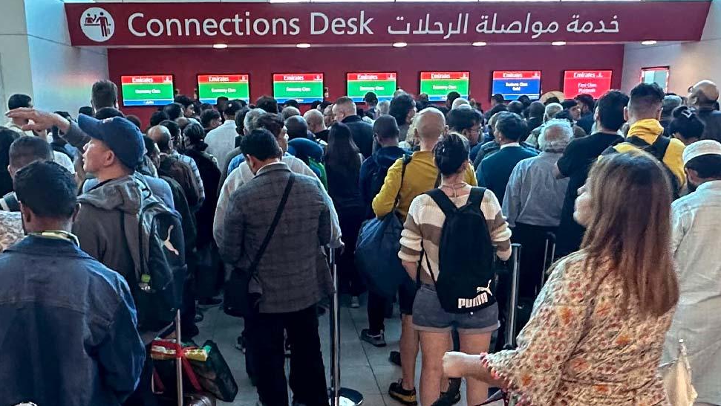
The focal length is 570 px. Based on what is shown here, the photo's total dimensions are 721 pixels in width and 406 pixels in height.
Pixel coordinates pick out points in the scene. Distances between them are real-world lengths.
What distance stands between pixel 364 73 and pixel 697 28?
250 inches

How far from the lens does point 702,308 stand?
277cm

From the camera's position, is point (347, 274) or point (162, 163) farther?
point (347, 274)

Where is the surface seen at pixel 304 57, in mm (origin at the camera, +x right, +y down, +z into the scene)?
(-1197, -3078, 12185)

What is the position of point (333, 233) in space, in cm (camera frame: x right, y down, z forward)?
(-16, 18, 334)

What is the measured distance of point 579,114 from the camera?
23.1 ft

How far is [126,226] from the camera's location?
7.86 feet

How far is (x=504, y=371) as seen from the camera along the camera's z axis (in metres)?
1.64

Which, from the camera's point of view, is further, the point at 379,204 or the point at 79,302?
the point at 379,204

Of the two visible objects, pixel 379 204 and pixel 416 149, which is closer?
pixel 379 204

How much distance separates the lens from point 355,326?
4.86 m

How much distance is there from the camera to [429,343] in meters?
2.96

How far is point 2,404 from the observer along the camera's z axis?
1.85 meters

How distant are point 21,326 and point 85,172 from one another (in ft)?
5.58

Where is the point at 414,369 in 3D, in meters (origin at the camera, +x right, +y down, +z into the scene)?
(0.35, 1.07, 3.68)

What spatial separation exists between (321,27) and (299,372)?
7.47 metres

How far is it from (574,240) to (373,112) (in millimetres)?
4509

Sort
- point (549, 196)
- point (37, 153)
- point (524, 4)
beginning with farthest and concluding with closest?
point (524, 4)
point (549, 196)
point (37, 153)

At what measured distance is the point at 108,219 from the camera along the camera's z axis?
7.82ft

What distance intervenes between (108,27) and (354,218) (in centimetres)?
664

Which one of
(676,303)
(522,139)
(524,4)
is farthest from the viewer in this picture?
(524,4)

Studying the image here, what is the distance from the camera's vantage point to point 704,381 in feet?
9.35

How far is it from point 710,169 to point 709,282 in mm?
540
